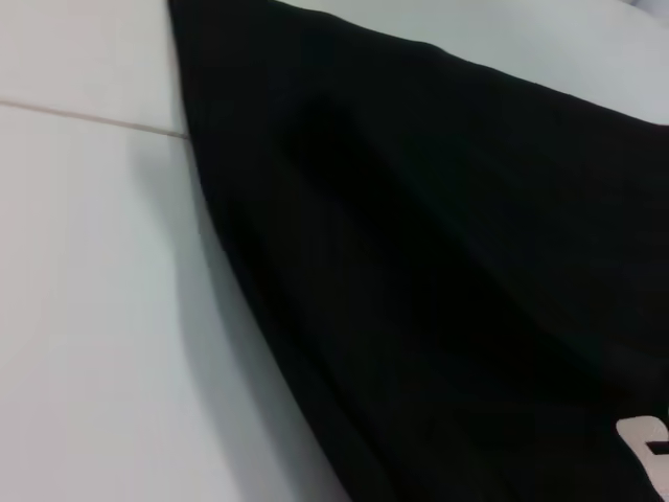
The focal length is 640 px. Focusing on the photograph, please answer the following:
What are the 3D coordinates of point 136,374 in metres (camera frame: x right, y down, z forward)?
(-0.065, 0.041, 0.217)

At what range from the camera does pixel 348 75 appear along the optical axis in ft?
1.377

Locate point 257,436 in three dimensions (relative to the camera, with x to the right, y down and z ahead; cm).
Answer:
(-2.4, 6.3, 22.0)

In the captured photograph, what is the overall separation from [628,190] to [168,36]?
352 millimetres

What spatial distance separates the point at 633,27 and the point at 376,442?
0.904m

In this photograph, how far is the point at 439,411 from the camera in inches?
10.17

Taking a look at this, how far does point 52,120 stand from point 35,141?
0.060 ft

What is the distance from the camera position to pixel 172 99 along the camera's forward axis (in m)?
0.332

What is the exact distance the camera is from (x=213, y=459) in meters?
0.207

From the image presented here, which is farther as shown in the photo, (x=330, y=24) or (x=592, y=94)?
(x=592, y=94)

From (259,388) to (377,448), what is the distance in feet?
0.157

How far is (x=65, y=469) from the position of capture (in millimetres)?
187

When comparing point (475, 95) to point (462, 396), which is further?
point (475, 95)

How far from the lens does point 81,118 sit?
0.296m

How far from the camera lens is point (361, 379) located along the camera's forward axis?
0.814 ft

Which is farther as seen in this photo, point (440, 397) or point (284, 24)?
point (284, 24)

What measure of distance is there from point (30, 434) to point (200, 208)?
0.127m

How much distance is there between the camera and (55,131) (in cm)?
28.4

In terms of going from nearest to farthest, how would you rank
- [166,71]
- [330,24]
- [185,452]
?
[185,452] < [166,71] < [330,24]

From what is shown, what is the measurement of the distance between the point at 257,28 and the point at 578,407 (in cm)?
29.5

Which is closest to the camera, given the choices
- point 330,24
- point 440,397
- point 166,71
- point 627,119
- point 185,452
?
point 185,452

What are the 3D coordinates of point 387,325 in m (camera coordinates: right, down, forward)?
(0.027, 0.032, 0.283)

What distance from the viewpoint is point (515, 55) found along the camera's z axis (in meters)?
0.615
